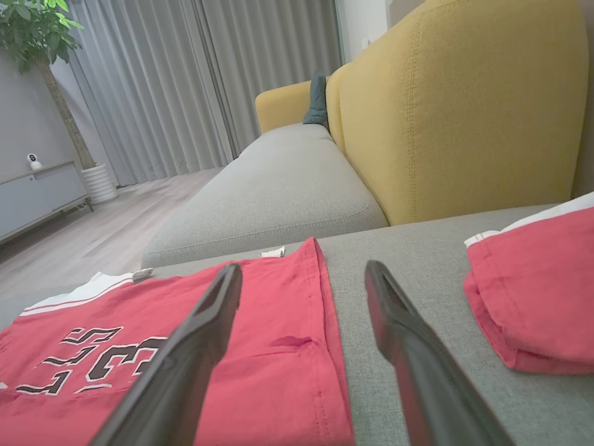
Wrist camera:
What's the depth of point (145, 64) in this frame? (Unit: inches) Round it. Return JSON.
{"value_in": 138}
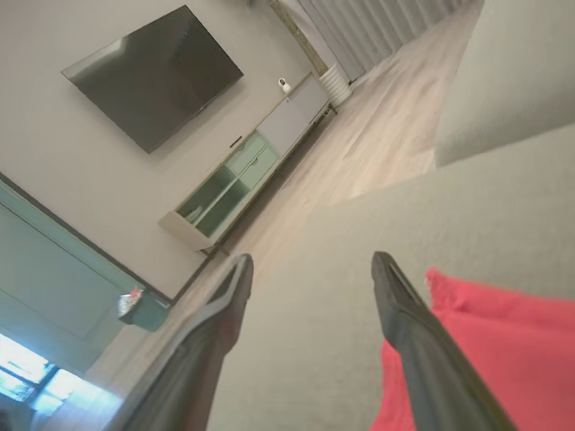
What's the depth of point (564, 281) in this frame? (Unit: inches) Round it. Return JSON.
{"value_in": 6}
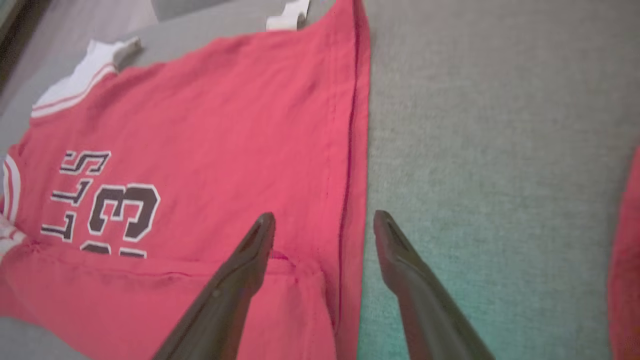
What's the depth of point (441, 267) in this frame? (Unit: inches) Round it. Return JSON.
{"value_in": 5}
